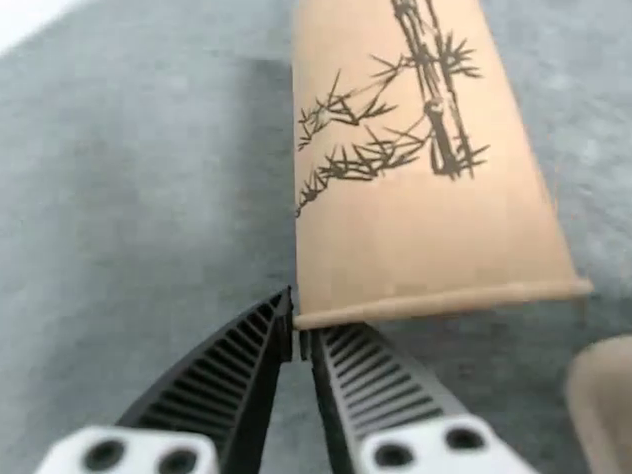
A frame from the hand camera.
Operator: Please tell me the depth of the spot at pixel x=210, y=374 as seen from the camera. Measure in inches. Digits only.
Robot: 3.8
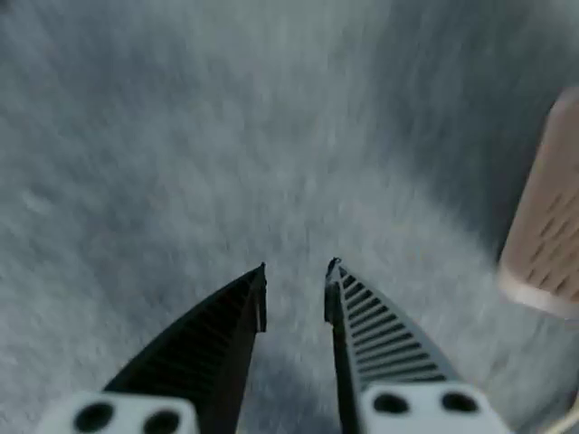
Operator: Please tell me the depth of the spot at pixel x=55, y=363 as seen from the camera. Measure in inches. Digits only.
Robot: 11.6
